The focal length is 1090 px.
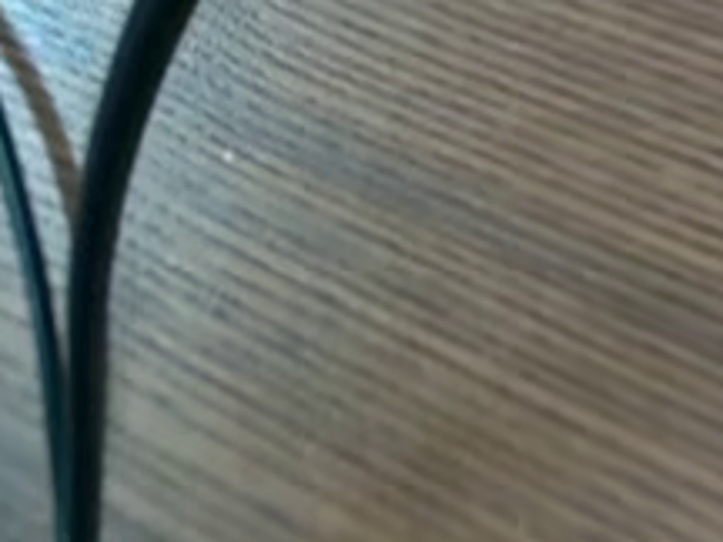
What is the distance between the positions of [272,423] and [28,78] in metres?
0.062

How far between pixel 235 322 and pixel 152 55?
4.0 cm

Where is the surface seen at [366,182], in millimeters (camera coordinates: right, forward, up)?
(0, 149, 12)

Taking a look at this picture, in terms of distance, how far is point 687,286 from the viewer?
0.145m

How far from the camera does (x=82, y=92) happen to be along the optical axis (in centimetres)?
15.4

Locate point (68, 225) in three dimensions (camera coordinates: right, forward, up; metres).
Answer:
(-0.042, 0.152, 0.006)

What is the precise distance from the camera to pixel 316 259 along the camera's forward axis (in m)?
0.149

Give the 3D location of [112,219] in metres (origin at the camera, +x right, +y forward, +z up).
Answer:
(-0.035, 0.152, 0.007)

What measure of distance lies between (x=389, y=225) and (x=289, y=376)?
2.4 cm

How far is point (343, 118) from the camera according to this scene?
0.492ft

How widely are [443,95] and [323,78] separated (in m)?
0.016

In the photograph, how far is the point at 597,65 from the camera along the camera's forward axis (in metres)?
0.147

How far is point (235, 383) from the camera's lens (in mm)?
148

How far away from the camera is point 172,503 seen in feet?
0.485

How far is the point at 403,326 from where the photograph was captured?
147 millimetres

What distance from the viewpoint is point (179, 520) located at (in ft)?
0.484

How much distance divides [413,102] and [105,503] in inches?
2.71

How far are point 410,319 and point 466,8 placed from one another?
0.137 feet
